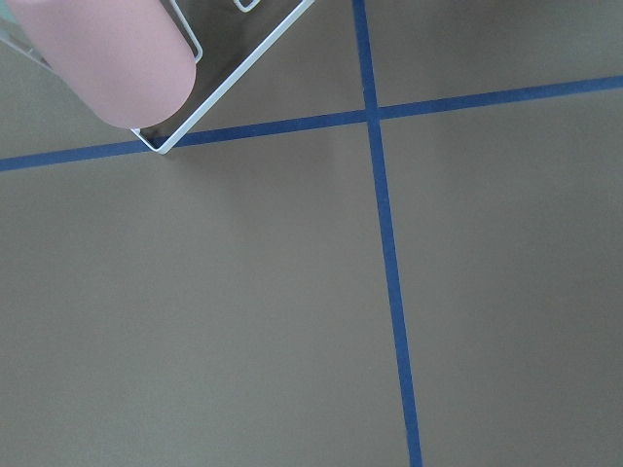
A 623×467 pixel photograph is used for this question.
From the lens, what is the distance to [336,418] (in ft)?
1.192

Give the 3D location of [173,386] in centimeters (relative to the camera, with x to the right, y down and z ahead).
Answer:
(-11.2, 12.2, 36.7)

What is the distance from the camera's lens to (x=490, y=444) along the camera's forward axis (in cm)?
36.1

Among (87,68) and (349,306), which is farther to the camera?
(349,306)

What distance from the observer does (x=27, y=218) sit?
0.369 meters

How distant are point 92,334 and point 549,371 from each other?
36.8 cm

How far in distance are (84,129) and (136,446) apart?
261mm

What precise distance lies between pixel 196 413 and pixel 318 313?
0.420 feet

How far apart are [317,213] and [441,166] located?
10.5 cm

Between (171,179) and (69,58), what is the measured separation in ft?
0.460

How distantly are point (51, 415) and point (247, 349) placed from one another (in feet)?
0.564

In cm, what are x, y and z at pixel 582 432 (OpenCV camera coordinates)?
(21.5, 15.6, 35.8)

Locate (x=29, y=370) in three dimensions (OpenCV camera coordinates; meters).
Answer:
(-0.232, 0.110, 0.370)

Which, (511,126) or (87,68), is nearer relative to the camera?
(87,68)

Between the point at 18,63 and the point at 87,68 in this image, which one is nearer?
the point at 87,68

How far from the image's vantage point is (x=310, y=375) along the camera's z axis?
0.364 m

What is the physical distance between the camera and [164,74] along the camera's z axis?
0.272 metres

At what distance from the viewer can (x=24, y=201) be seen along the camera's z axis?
369mm

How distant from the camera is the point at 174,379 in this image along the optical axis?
0.367 metres

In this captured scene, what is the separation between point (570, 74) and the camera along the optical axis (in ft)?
1.164

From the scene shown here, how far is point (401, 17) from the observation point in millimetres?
358
